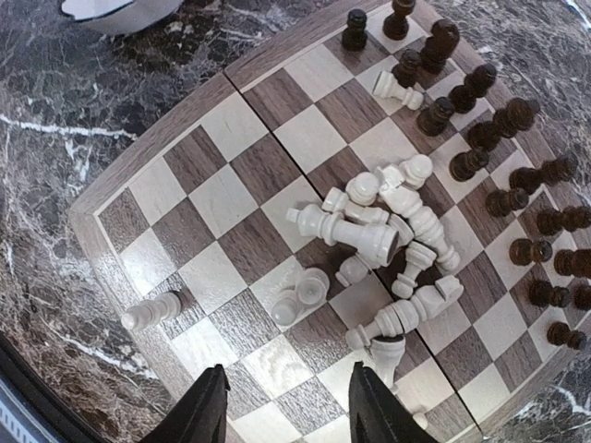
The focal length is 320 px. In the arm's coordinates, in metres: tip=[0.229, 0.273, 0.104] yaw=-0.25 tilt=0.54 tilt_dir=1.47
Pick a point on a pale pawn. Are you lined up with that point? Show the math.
Pale pawn: pixel (386, 88)
Spot straight below the gripper: (299, 331)
Error right in the image: about 0.047 m
Error up in the image: about 0.128 m
Image right, in the arm's axes = (cos(yaw), sin(yaw)) = (cos(-0.25), sin(-0.25)) = (0.969, -0.247)
Image up, in the arm's axes = (-sin(yaw), cos(yaw)) = (0.247, 0.969)
Move = error right * image right + error up * image up = 0.047 * (0.969, -0.247) + 0.128 * (0.247, 0.969) = (0.077, 0.112) m
Goal = tip + move = (0.229, 0.273) + (0.077, 0.112) = (0.306, 0.385) m
Distance to move = sqrt(0.077^2 + 0.112^2) = 0.136 m
Lined up (within 0.02 m)? 0.136 >= 0.02, so no
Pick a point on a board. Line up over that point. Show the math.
Board: pixel (183, 216)
Spot straight below the gripper: (299, 331)
Error right in the image: about -0.066 m
Error up in the image: about 0.063 m
Image right, in the arm's axes = (cos(yaw), sin(yaw)) = (cos(-0.25), sin(-0.25)) = (0.969, -0.247)
Image up, in the arm's axes = (-sin(yaw), cos(yaw)) = (0.247, 0.969)
Move = error right * image right + error up * image up = -0.066 * (0.969, -0.247) + 0.063 * (0.247, 0.969) = (-0.048, 0.077) m
Goal = tip + move = (0.229, 0.273) + (-0.048, 0.077) = (0.181, 0.350) m
Distance to move = sqrt((-0.048)^2 + 0.077^2) = 0.091 m
Lined up already (within 0.02 m)? 0.091 >= 0.02, so no
